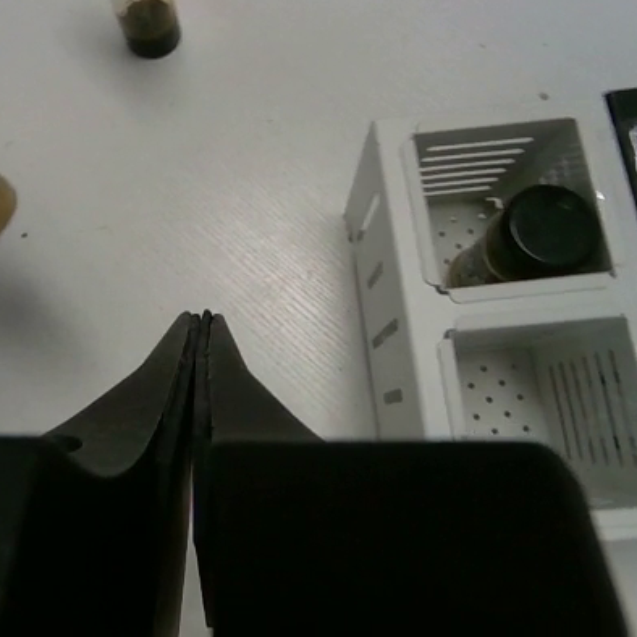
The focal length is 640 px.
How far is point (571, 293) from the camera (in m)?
0.266
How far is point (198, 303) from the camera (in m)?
0.412
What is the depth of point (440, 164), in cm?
32.7
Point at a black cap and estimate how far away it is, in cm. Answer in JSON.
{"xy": [548, 232], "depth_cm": 27.2}
